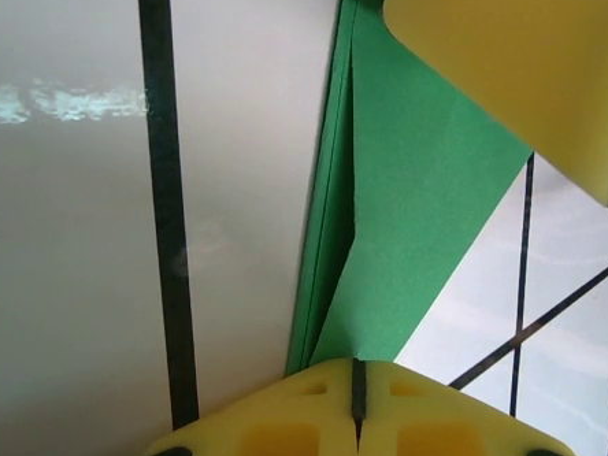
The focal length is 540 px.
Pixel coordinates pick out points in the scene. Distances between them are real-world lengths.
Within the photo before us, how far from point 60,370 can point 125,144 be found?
0.03m

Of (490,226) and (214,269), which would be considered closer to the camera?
(214,269)

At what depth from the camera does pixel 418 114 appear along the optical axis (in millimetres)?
95

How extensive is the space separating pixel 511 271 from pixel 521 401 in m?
0.04

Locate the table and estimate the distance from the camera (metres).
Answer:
(39, 203), 0.059 metres

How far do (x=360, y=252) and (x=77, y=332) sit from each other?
4.6 centimetres

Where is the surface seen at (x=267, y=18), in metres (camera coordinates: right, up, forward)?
(-0.005, 0.029, 0.073)

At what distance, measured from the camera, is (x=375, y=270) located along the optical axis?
3.82 inches

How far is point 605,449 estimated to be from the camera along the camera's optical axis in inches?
9.20

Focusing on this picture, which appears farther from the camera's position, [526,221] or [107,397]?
[526,221]

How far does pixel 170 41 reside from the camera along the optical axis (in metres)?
0.07

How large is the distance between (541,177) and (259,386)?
3.81 inches

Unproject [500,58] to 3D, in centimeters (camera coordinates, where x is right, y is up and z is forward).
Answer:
(2.2, 1.9, 5.9)

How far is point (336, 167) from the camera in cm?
8.6

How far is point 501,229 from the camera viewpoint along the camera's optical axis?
130 millimetres

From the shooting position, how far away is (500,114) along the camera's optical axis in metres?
0.06

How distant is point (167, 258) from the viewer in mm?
71

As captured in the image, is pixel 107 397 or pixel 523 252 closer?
pixel 107 397

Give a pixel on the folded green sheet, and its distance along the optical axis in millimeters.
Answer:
(414, 174), 98 millimeters
